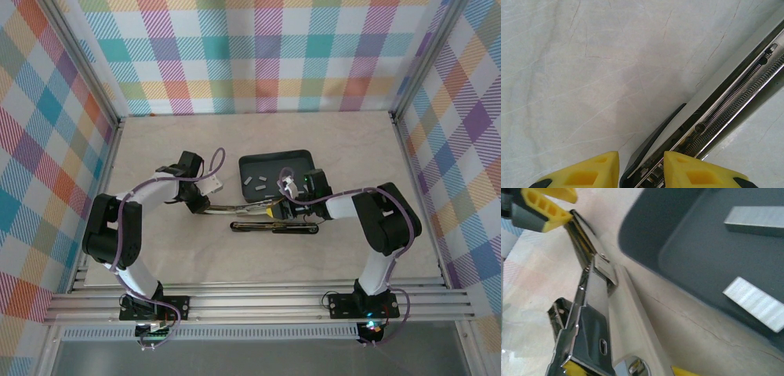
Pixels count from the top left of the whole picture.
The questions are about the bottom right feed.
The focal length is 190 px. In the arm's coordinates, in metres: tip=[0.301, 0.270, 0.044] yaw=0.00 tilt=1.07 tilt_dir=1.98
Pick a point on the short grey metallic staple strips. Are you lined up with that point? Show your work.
Short grey metallic staple strips: at (755, 306)
Going straight down, the gripper lands at: (630, 375)
Offset right in the image ~ 0.059 m
Offset up in the image ~ 0.029 m
Image right, in the arm's axes = (cos(yaw), sin(yaw)) = (cos(0.00), sin(0.00)) = (1.000, 0.000)
Image up, in the arm's axes = (-sin(yaw), cos(yaw)) = (0.000, 1.000)
Move = offset right * image right + offset up * image up = 0.059 * (1.000, 0.000) + 0.029 * (0.000, 1.000) = (0.059, 0.029) m
New position = tip + move = (0.301, 0.270) + (0.059, 0.029) = (0.360, 0.299) m
Length of the move = sqrt(0.059**2 + 0.029**2) = 0.066 m
Lined up (within 0.02 m)? 0.066 >= 0.02, so no
